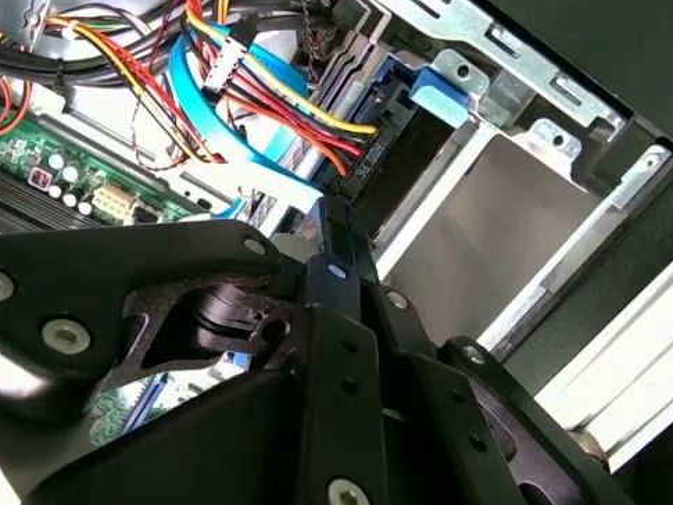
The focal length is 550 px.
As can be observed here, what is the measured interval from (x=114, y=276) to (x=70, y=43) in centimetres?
23.6

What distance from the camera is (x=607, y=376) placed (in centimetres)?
40.7

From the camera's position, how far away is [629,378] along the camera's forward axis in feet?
1.341

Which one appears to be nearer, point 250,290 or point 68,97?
point 250,290

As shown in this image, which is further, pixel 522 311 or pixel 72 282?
pixel 522 311

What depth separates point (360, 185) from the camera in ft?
0.537

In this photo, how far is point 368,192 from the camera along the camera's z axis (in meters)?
0.173

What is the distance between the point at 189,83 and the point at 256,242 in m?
0.064

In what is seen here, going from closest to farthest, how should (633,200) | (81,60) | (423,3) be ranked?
(423,3), (633,200), (81,60)

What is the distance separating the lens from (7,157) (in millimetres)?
294

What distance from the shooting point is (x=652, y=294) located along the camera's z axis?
0.381 m

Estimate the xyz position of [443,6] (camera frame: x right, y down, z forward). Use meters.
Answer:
(0.026, -0.061, 0.139)

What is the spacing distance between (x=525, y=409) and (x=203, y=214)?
243mm

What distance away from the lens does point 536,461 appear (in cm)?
10.0

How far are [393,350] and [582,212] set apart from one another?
117 mm

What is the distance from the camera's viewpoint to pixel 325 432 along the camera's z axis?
73 mm

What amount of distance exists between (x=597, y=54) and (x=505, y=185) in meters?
0.126

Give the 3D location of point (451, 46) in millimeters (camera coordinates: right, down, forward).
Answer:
(31, -56, 154)

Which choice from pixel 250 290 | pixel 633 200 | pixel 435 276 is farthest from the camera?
pixel 435 276

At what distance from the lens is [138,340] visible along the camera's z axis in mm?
94

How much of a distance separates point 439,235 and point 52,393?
26.4cm

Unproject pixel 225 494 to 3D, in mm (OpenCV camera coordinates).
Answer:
(-14, 30, 66)

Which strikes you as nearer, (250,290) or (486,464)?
(486,464)
